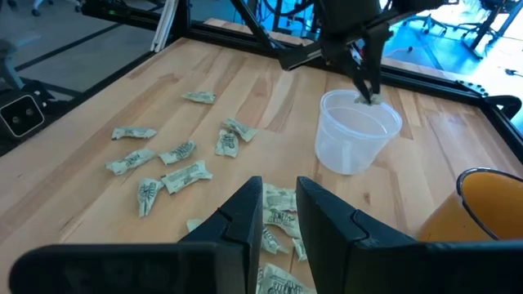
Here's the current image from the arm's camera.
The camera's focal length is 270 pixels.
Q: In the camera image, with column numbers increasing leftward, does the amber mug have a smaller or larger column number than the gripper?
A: smaller
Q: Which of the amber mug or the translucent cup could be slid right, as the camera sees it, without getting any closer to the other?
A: the amber mug
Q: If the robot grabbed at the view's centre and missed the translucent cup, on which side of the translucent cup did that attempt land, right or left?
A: left
